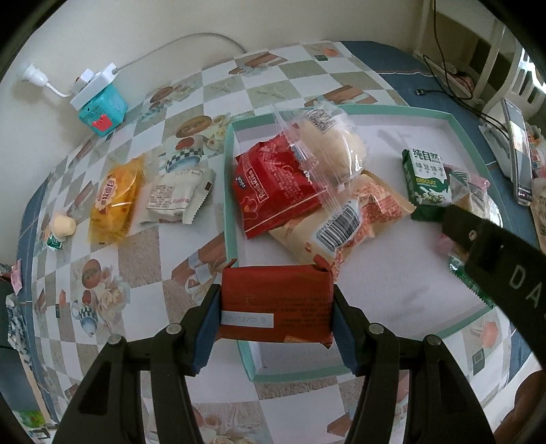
- Pixel (153, 175) and pixel (378, 255): which is further from the camera?
Options: pixel (153, 175) | pixel (378, 255)
- pixel (153, 175)
- Depth of pixel (342, 188) from the viewer?
Options: 6.3 centimetres | 13.5 centimetres | 1.3 centimetres | 2.9 centimetres
- 13.5 centimetres
- What is the distance between the camera and pixel (144, 389)?
Options: 8.5 centimetres | 14.2 centimetres
- 14.2 centimetres
- which is nearer, pixel (388, 391) or pixel (202, 181)
Options: pixel (202, 181) | pixel (388, 391)
- pixel (388, 391)
- please estimate depth for pixel (112, 268)
Options: 41.5 centimetres | 19.1 centimetres | 28.1 centimetres
- 19.1 centimetres
